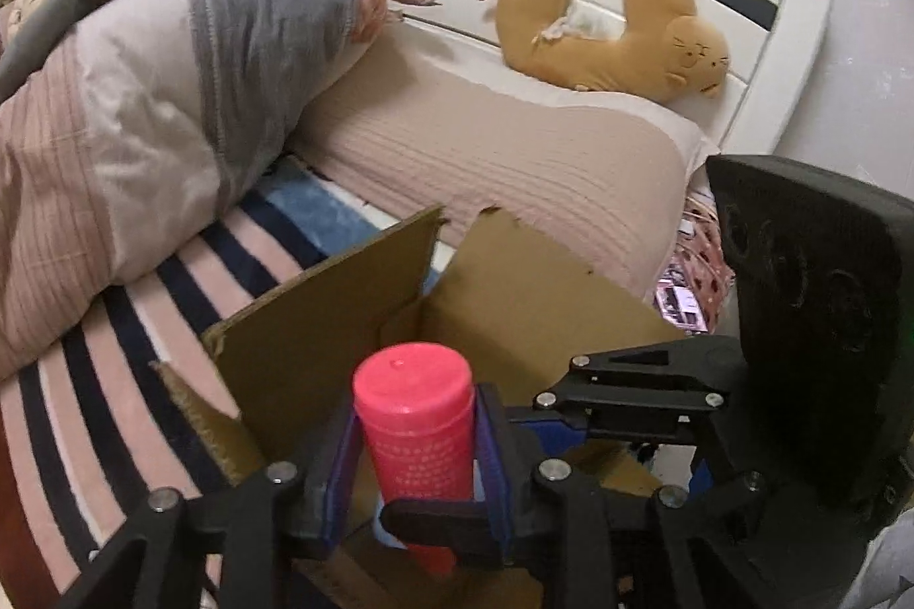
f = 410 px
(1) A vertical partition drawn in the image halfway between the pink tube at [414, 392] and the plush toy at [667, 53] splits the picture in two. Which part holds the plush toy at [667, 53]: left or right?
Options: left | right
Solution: right
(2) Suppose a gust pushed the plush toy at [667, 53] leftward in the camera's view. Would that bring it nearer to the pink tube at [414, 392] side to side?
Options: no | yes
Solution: yes
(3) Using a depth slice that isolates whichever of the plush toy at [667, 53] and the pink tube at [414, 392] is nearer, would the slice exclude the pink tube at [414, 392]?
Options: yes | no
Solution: no
